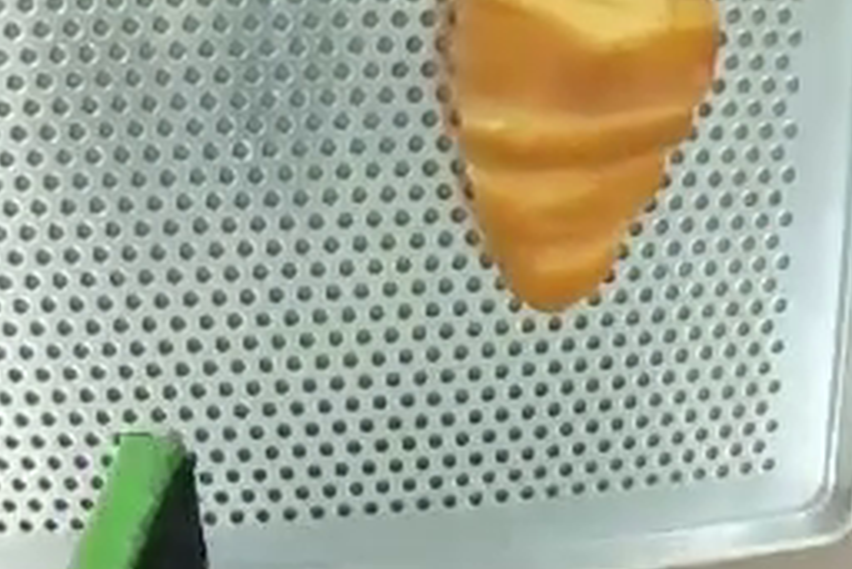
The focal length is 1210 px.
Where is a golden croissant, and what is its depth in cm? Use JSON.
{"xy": [580, 61], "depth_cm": 28.7}
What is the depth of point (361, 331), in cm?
34.0
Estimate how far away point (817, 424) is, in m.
0.380
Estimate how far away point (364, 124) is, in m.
0.331
